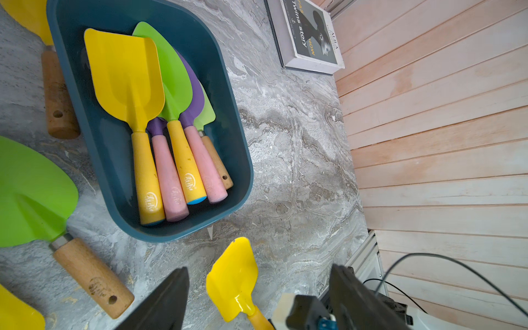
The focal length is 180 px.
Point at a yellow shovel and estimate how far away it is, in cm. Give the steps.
Position in the image: (233, 277)
Edge pixels: (209, 296), (255, 284)
Size in pixels = √((255 − 209)² + (296 − 284)²) = 48 px
True size ≈ 6.5 cm
Distance = focal length × true size / size in pixels = 180 × 6.5 / 48 = 24.4 cm
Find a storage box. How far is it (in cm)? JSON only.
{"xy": [239, 160], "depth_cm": 26.6}
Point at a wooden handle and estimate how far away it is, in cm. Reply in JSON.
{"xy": [58, 94], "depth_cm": 17.5}
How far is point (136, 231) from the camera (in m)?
0.16
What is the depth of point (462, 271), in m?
0.52
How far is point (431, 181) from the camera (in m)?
0.53
